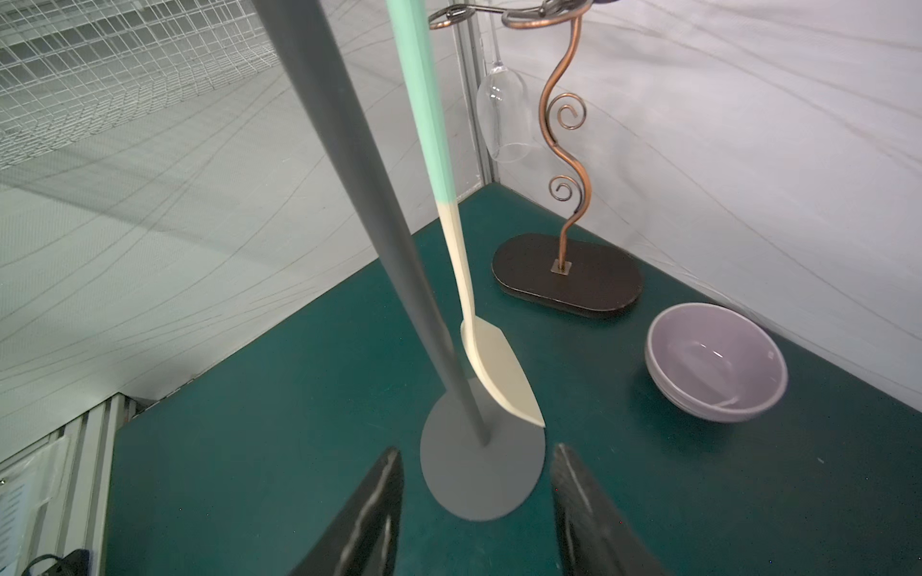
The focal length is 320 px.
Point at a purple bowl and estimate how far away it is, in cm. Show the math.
Pixel: (715, 361)
Opposite edges: (690, 412), (739, 314)
Apparent size = √((739 − 690)² + (412 − 314)²) = 110 px
Physical size ≈ 11.8 cm
Distance = focal length × physical size / apparent size = 320 × 11.8 / 110 = 34.3 cm
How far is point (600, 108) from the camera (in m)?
0.434
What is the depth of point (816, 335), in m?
0.374
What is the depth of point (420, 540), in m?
0.322
